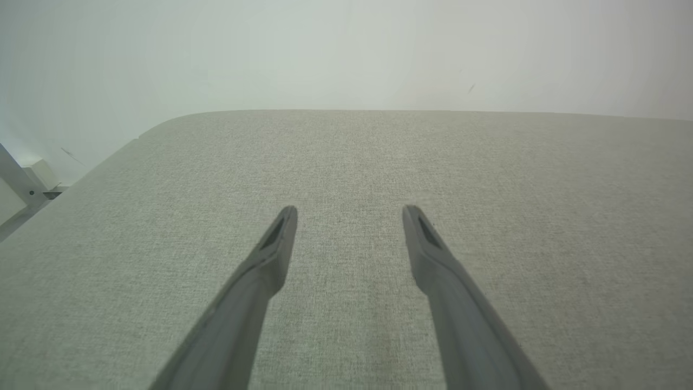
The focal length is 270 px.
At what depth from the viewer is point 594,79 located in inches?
21.84

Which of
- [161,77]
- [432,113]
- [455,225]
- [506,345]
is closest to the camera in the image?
[506,345]

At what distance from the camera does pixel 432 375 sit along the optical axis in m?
0.142

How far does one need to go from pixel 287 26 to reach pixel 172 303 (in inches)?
22.05

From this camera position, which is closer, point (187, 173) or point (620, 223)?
point (620, 223)

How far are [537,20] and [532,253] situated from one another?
0.556m

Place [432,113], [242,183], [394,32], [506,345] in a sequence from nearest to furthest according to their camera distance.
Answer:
[506,345] → [242,183] → [432,113] → [394,32]

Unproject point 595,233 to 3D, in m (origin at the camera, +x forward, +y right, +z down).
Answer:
(0.206, 0.200, 0.023)

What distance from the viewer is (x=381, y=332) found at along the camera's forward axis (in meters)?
0.157

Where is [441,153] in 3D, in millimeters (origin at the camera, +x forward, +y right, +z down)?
(294, 104, -59)

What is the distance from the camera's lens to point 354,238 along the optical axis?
204 millimetres

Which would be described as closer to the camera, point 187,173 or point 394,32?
point 187,173

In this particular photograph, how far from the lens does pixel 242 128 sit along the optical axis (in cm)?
37.4

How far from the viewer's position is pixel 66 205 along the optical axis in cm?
25.6

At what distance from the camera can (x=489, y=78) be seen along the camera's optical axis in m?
0.569

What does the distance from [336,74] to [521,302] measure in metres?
0.560

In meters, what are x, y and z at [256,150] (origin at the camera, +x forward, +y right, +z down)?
(0.312, -0.108, -0.065)

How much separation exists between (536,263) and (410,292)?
0.097 m

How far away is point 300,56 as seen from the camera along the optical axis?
561mm

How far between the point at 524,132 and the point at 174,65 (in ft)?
2.302

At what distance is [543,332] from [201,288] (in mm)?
220

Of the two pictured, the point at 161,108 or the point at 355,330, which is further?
the point at 161,108

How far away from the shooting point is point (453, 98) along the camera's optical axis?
1.963 feet
